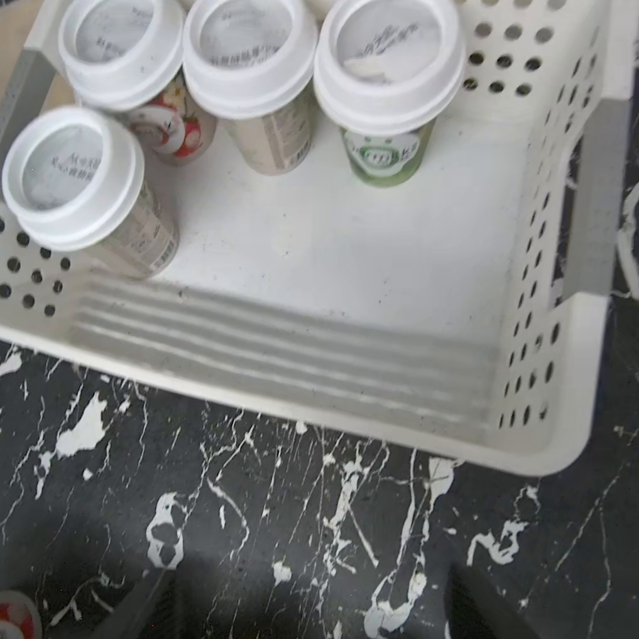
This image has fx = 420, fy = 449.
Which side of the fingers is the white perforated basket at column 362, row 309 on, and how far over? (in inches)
Right 1.1 in
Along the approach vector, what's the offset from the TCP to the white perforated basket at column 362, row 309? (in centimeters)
17.2 cm
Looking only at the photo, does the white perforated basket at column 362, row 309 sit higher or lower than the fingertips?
Higher
